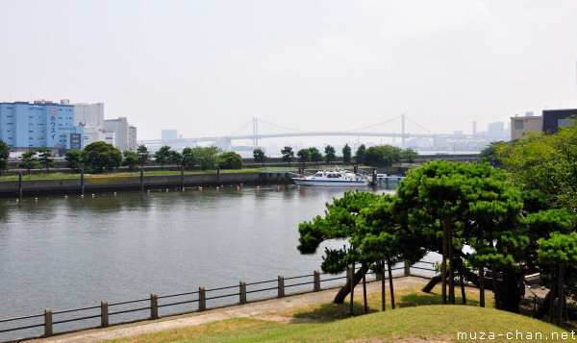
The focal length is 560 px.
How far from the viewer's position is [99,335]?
19016 millimetres

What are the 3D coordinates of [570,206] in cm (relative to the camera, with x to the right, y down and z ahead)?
(1012, 124, 1994)

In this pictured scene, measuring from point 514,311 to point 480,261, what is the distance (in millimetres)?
3684

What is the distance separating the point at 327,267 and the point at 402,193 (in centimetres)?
436

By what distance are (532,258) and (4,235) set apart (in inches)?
1718

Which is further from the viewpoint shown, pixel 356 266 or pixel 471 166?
pixel 356 266

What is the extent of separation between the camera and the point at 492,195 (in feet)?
57.7

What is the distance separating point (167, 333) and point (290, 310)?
5143 mm

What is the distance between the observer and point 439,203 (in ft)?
59.4

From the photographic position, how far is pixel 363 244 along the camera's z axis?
19.2 meters

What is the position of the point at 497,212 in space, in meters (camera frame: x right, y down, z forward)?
(6.51, 1.29, 17.33)

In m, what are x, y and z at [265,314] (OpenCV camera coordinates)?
(-0.87, 5.53, 21.47)

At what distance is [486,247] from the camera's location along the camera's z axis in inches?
704

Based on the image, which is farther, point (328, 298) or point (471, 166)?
point (328, 298)

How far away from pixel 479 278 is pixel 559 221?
11.3 ft

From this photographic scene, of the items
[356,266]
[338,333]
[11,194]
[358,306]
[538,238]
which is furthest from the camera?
[11,194]

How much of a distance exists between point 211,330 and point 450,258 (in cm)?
851

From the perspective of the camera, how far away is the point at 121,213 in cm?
6325

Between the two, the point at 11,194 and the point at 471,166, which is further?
the point at 11,194

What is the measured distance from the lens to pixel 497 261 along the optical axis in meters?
17.4

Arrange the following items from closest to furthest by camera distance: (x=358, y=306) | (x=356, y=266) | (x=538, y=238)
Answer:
1. (x=538, y=238)
2. (x=358, y=306)
3. (x=356, y=266)

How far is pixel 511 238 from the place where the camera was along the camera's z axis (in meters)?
17.6

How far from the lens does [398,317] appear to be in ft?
50.5
